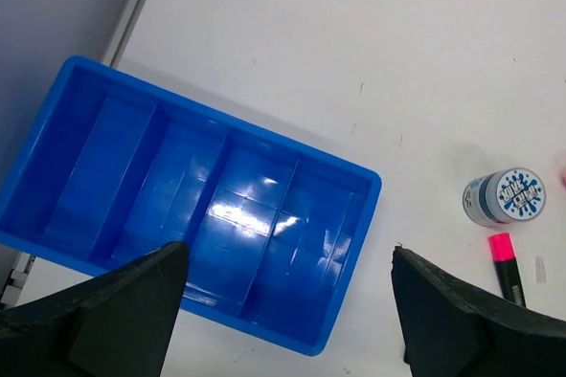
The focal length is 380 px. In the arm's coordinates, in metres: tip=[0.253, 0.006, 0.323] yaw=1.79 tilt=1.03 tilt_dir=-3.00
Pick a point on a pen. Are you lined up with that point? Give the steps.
Pen: at (504, 255)
Spot straight below the gripper: (266, 261)
Offset right in the picture ≈ 0.300 m
Offset up in the picture ≈ 0.008 m
Picture right, in the arm's axes = (cos(yaw), sin(yaw)) = (cos(1.79), sin(1.79)) = (-0.217, 0.976)
Picture up, in the arm's axes = (-sin(yaw), cos(yaw)) = (-0.976, -0.217)
Move = offset right × picture right + offset up × picture up = 0.300 × (-0.217, 0.976) + 0.008 × (-0.976, -0.217) = (-0.073, 0.291) m
Target = tip + move = (0.253, 0.006) + (-0.073, 0.291) = (0.180, 0.297) m
Length of the move = √((-0.073)² + 0.291²) = 0.300 m
Lined up (within 0.02 m)? 0.300 ≥ 0.02, so no
